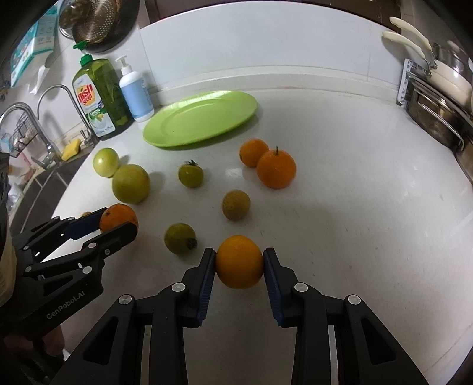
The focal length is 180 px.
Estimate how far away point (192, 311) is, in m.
0.067
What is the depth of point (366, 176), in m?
0.189
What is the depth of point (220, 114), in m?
0.311
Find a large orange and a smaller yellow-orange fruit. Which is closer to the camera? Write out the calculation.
Large orange: pixel (118, 216), depth ≈ 13.8 cm
Smaller yellow-orange fruit: pixel (239, 264), depth ≈ 10.4 cm
Depths: 10.4 < 13.8
Answer: smaller yellow-orange fruit
